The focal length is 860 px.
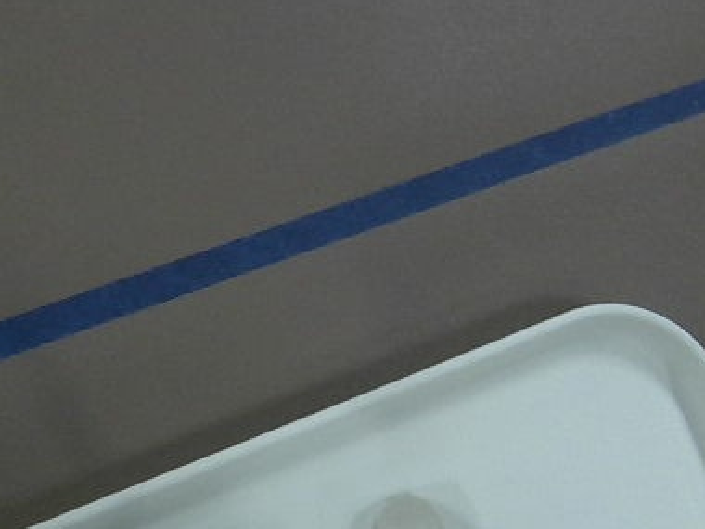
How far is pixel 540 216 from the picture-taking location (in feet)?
0.698

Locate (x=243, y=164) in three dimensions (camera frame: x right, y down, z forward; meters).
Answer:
(-0.026, -0.024, 0.210)

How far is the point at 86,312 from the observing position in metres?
0.203

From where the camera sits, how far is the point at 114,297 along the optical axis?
204 millimetres

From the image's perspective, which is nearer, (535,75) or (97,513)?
(97,513)

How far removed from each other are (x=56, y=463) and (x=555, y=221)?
0.131 meters

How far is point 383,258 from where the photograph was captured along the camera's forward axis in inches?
8.21

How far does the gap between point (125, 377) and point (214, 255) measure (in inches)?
1.40

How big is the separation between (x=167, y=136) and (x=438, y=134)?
66 mm

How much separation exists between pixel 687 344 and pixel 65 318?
0.482 ft

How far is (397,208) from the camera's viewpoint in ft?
0.695

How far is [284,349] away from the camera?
20.1 cm

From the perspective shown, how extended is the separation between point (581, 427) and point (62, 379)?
0.399 feet

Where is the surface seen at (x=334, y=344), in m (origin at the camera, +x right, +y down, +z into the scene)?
(-0.004, 0.019, 0.202)

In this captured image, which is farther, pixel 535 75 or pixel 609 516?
pixel 535 75

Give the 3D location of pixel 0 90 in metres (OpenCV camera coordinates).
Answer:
(-0.084, -0.041, 0.209)

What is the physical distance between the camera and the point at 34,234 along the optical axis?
0.667 feet

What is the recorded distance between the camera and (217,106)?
8.35 inches

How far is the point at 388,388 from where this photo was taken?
20.0cm

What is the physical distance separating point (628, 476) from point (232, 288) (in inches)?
4.05
